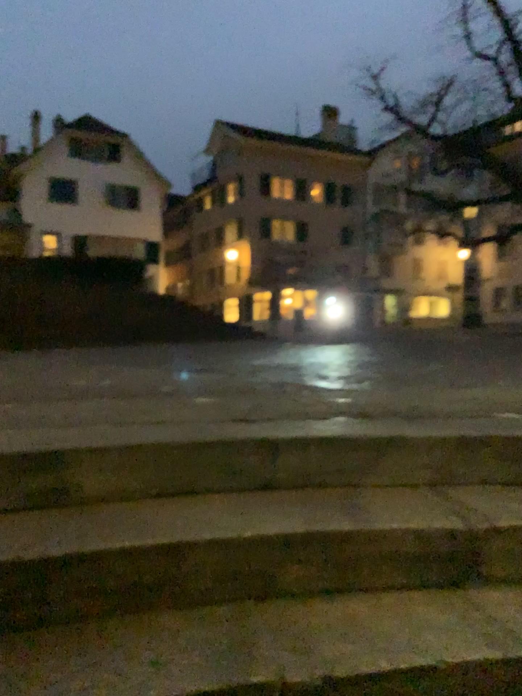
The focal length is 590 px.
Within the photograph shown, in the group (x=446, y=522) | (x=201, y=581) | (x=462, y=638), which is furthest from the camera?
(x=446, y=522)

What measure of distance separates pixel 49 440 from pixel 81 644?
0.62m

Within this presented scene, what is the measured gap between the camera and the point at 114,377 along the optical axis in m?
3.71

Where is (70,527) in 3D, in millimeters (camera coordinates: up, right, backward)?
(-436, -441, -1367)

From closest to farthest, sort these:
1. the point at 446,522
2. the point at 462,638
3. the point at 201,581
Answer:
the point at 462,638
the point at 201,581
the point at 446,522

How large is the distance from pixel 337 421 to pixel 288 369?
222cm

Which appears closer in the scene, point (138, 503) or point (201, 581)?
point (201, 581)

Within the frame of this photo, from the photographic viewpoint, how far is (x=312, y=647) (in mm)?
1174

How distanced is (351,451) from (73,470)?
818 mm

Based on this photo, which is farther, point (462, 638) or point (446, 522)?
point (446, 522)

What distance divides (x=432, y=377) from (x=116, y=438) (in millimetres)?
2230

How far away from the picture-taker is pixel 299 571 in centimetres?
141

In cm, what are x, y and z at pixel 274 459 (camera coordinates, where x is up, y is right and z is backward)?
(-36, 4, -177)

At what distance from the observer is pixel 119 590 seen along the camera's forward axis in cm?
129

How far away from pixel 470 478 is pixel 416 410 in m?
0.46

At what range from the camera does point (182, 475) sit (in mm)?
1674

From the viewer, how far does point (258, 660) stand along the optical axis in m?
1.11

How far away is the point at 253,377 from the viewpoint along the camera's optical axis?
145 inches

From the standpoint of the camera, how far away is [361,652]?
117cm

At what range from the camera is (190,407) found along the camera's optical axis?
2.27m

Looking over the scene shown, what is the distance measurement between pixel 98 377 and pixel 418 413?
2.23 metres

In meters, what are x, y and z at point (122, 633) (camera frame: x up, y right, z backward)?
(-0.61, -0.29, -1.22)
